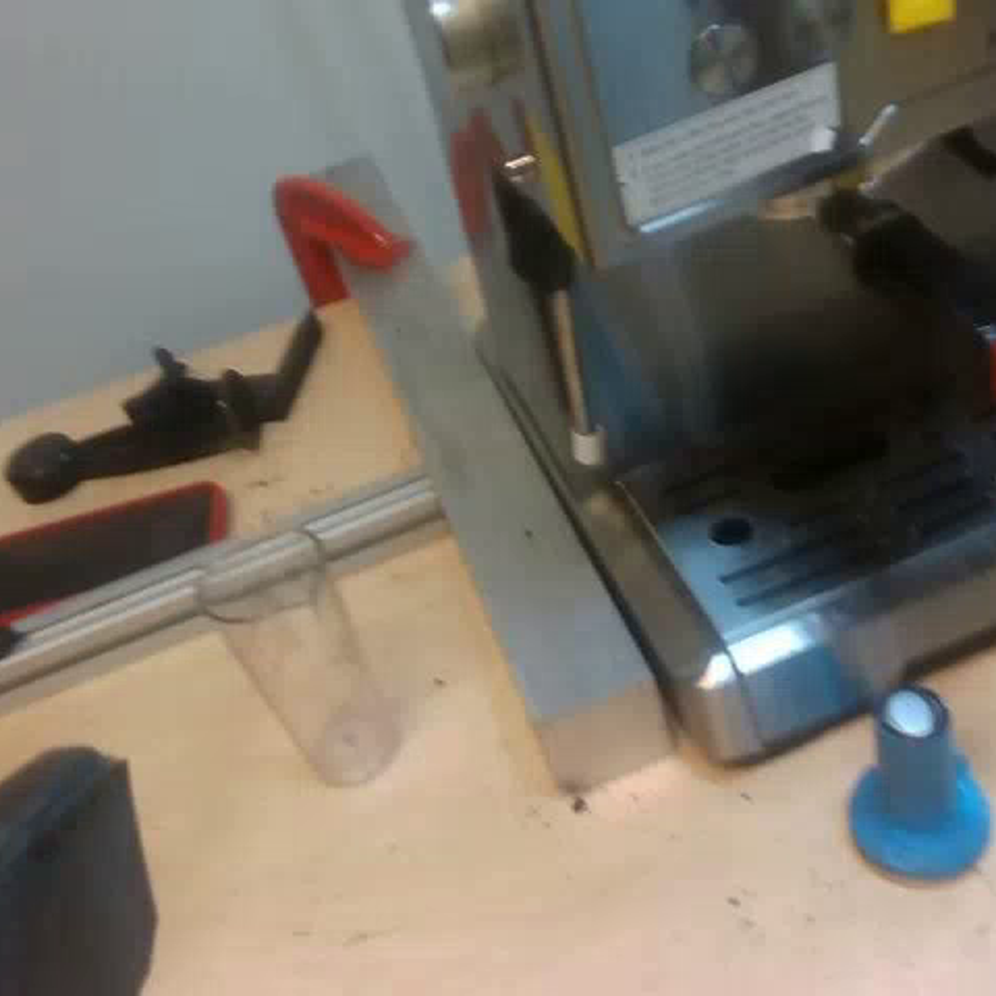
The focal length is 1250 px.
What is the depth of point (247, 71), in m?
0.923
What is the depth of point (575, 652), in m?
0.510
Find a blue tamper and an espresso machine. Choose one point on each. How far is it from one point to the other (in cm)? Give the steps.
Blue tamper: pixel (920, 795), depth ≈ 44.2 cm
Espresso machine: pixel (733, 125), depth ≈ 36.0 cm
Gap across the image ≈ 22.2 cm
Depth gap = 44.2 - 36.0 = 8.2 cm
Total distance = √(gap across the image² + depth gap²) = √(22.2² + 8.2²) = 23.7 cm
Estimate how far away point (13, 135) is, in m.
0.897
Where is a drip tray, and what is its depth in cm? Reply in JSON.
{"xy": [858, 530], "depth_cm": 51.3}
